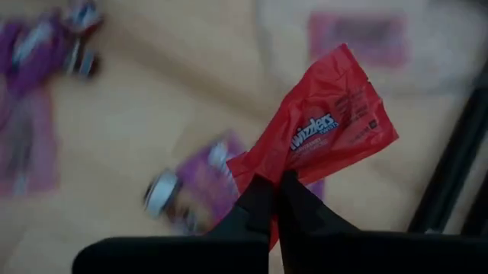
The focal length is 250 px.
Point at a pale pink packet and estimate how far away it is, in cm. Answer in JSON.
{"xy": [27, 139], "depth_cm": 26.5}
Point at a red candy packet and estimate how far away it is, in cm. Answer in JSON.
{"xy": [329, 129], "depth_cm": 10.1}
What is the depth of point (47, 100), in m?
0.269
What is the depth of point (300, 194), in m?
0.080
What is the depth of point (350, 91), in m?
0.100
